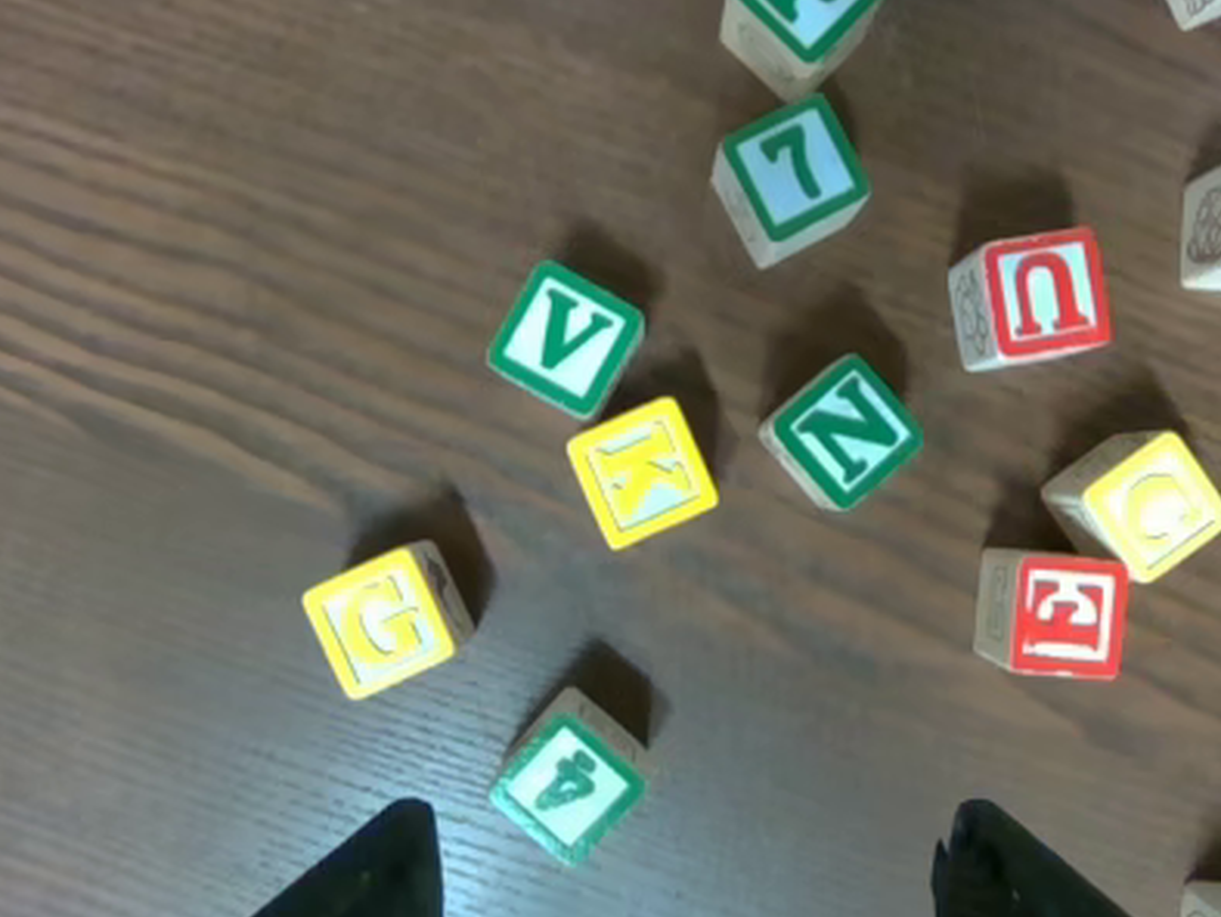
**Pushing the yellow block at (636, 460) over toward the yellow-topped cube at (388, 614): right or left, camera view?
A: left
B: right**
A: left

**If a finger tracing straight across the picture must touch the yellow-topped cube at (388, 614) before the yellow block at (636, 460), does it start from the right or left?
A: left
B: right**
A: left

**To give the green-framed cube at (568, 336) more sideways clearance from the green cube at (788, 178), which way should the green-framed cube at (568, 336) be slid in the image, right or left?
A: left
B: right**
A: left

